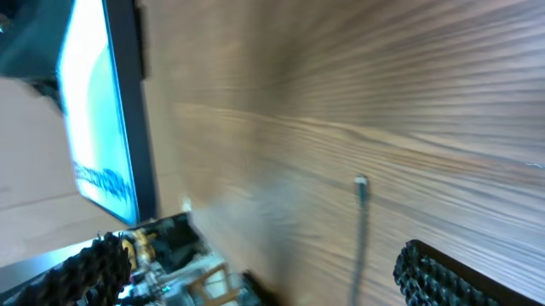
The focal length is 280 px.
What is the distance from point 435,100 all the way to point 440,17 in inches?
2.49

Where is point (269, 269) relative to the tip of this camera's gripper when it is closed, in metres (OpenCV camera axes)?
(-0.001, 0.194, 0.439)

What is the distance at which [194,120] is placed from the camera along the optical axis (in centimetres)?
70.9

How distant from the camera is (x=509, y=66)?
0.183 meters

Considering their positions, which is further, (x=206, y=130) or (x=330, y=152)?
(x=206, y=130)

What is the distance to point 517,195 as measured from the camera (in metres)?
0.193

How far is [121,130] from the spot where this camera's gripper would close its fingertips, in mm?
127

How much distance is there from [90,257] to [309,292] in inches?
16.63

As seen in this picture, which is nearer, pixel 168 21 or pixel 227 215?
pixel 227 215

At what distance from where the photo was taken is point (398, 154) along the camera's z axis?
0.263 metres

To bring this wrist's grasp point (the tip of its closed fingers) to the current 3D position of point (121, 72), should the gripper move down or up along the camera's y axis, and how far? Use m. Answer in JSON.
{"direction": "up", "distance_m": 0.082}

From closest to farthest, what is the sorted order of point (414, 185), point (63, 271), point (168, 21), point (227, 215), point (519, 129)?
1. point (63, 271)
2. point (519, 129)
3. point (414, 185)
4. point (227, 215)
5. point (168, 21)

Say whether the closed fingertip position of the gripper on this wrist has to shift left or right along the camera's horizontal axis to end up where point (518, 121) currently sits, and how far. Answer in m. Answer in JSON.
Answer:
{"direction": "right", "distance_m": 0.168}

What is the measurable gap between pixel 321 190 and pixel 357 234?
6.9 centimetres

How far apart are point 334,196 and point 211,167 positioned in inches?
15.80

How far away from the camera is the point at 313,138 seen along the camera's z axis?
1.160 ft

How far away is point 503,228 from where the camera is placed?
0.204 meters

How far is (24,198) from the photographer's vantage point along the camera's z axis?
0.732 meters

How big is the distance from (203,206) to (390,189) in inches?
24.35

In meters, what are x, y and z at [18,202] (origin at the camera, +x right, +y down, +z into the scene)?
(-0.668, 0.135, 0.726)

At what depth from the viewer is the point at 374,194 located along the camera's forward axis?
29.4cm

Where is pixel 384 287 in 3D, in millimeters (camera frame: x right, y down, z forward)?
(128, 153, 308)

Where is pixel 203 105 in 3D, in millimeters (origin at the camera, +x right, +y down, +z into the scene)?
(-155, -106, 639)

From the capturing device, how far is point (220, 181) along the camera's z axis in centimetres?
64.5

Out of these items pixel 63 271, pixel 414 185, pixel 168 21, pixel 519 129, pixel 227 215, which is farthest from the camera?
pixel 168 21

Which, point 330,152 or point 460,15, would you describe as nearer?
point 460,15
